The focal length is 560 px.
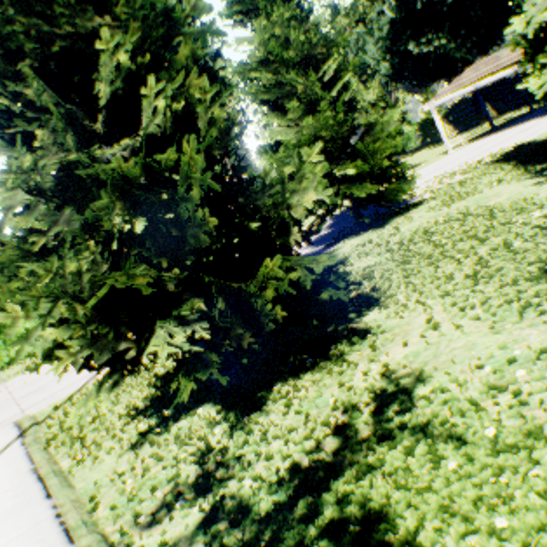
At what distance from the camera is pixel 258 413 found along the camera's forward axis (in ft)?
24.9

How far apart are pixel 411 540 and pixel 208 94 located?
533 cm

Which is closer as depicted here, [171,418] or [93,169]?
[93,169]

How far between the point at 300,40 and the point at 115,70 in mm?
12989

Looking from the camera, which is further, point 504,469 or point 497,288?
point 497,288

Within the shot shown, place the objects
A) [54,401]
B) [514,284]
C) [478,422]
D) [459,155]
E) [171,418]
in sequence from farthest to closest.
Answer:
[459,155]
[54,401]
[171,418]
[514,284]
[478,422]

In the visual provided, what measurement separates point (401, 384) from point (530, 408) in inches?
69.9

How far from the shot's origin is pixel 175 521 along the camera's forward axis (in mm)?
5879

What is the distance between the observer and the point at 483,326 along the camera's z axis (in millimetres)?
7339

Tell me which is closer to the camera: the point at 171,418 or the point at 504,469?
the point at 504,469

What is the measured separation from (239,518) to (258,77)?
15854 millimetres

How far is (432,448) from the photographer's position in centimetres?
506

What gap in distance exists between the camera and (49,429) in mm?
11803

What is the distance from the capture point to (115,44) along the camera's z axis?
7210mm

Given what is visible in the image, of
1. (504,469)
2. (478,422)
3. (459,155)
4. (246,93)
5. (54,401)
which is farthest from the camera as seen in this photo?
(459,155)

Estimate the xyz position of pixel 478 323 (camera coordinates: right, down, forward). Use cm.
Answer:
(267, 63, 752)

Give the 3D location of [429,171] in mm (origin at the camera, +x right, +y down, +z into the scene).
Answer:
(8689, -5832, 31598)

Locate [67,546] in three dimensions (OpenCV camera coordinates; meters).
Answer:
(-2.27, 2.96, 6.15)

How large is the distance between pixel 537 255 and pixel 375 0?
62106mm

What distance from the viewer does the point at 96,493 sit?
24.5 feet

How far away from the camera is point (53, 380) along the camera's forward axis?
18131 millimetres

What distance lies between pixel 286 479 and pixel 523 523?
8.08 ft

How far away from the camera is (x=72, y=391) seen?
15018mm
